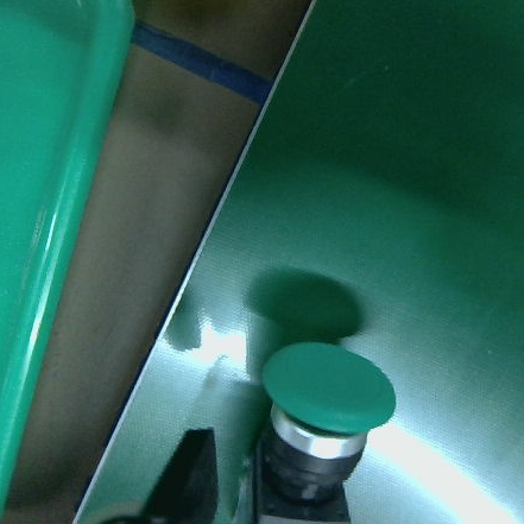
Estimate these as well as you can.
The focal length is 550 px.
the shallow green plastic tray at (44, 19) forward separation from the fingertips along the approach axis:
5.9 centimeters.
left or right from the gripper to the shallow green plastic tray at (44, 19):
Left.
